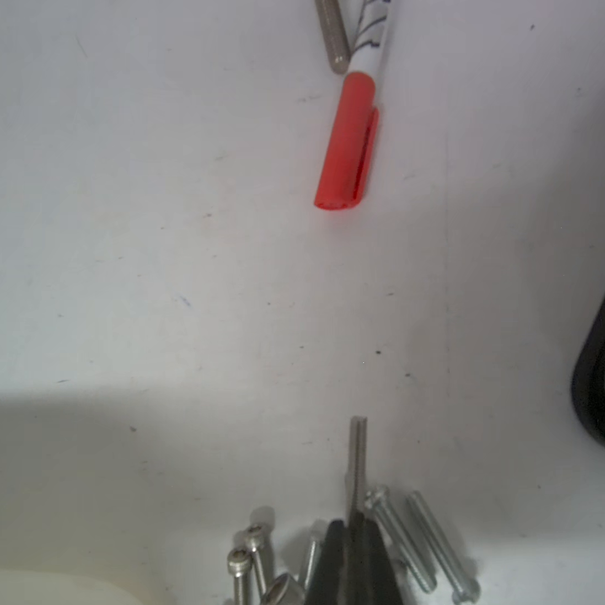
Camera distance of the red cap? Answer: Approximately 121 millimeters
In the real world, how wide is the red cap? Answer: Approximately 14 millimeters
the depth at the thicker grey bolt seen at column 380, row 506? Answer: Approximately 120 millimeters
